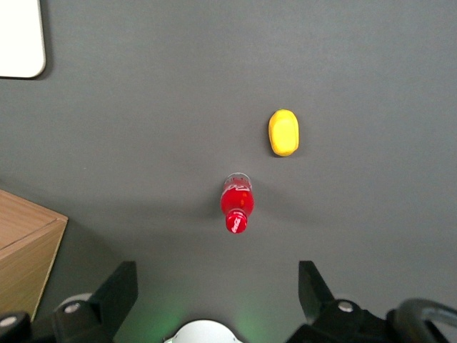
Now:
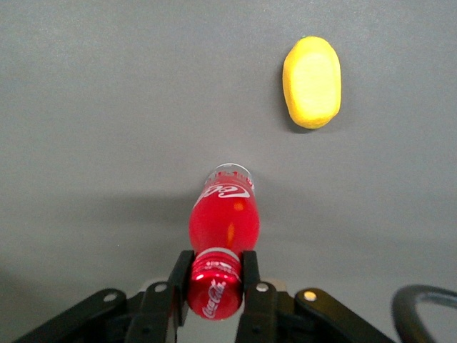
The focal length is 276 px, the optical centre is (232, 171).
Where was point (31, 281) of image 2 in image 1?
[110, 241]
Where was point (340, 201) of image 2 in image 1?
[300, 197]
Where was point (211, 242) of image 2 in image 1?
[234, 209]
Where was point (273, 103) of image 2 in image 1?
[262, 140]
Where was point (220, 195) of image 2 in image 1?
[236, 189]
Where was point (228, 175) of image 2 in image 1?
[238, 179]
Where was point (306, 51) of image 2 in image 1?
[280, 118]
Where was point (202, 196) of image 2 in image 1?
[227, 189]
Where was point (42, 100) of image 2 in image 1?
[130, 133]
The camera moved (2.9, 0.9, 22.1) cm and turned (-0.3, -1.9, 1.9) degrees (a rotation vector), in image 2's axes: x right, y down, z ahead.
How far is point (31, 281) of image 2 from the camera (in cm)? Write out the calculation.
In image 1: (110, 241)
Lens distortion: small
Corrected for the turn = (110, 241) rotated by (0.3, 1.9, -1.9) degrees = (123, 242)
Shift in x = 123 − 31 = 92 px
Pixels from centre = 123 − 232 = -109 px
Depth = (focal length × move right − pixels from centre × move ahead) ÷ shift = (276 × 2.9 − (-109) × 22.1) ÷ 92 = (800.4 − (-2408.9)) ÷ 92 = 3209.3 ÷ 92 = 34.9 cm
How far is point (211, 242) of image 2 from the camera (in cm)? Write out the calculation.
In image 1: (234, 209)
Lens distortion: small
Corrected for the turn = (234, 209) rotated by (0.3, 1.9, -1.9) degrees = (244, 207)
Shift in y = 207 − 242 = -35 px
Pixels from centre = 207 − 171 = 36 px
Depth = (focal length × move down − pixels from centre × move ahead) ÷ shift = (276 × 0.9 − 36 × 22.1) ÷ (-35) = (248.4 − 795.6) ÷ (-35) = -547.2 ÷ (-35) = 15.6 cm
